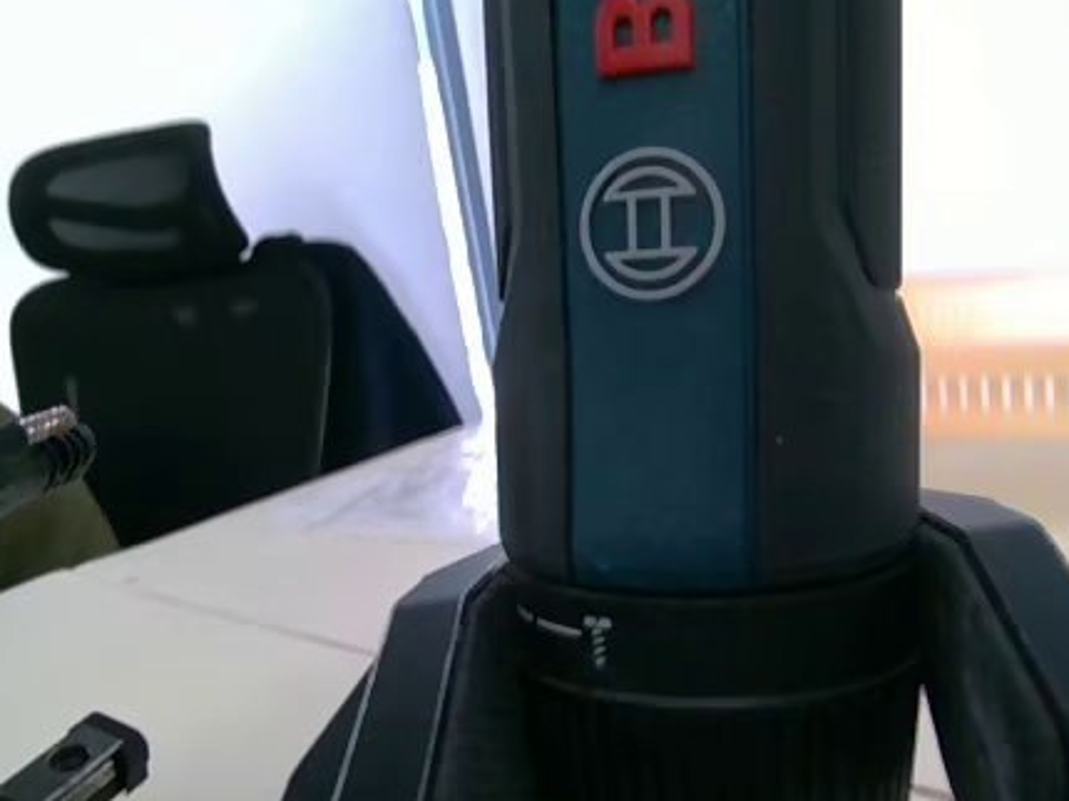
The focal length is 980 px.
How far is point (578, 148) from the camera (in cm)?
7.5
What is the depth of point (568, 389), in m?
0.077
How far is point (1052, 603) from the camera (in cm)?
6.9
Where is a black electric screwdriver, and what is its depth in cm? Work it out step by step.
Pixel: (707, 366)
Edge pixels: (500, 433), (918, 421)
Apparent span = sqrt((918 - 500)**2 + (433 - 421)**2) = 418 px
Physical span ~ 3.5 cm
Distance = focal length * physical span / apparent span = 980 * 3.5 / 418 = 8.2 cm
